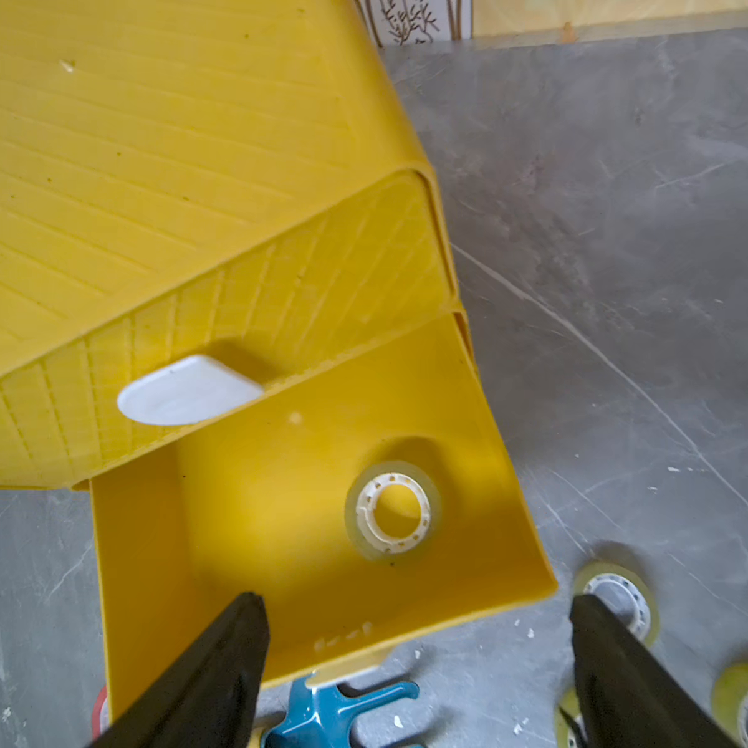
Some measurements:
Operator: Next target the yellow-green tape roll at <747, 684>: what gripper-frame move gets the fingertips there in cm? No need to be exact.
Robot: The move is 18 centimeters right, 15 centimeters down and 7 centimeters forward.
